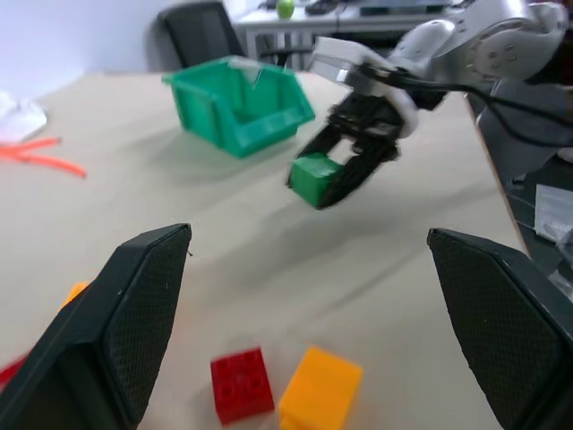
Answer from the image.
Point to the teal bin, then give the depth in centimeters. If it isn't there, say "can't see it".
(237,102), 54.8 cm
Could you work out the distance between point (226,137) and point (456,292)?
around 39.3 cm
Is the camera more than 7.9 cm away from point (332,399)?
yes
